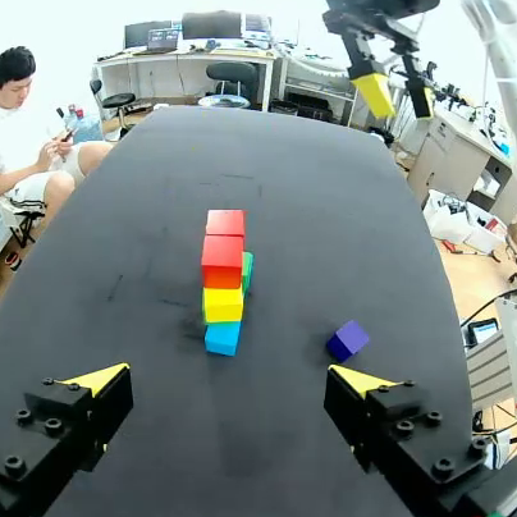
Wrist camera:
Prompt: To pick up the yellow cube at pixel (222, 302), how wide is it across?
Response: 3.1 centimeters

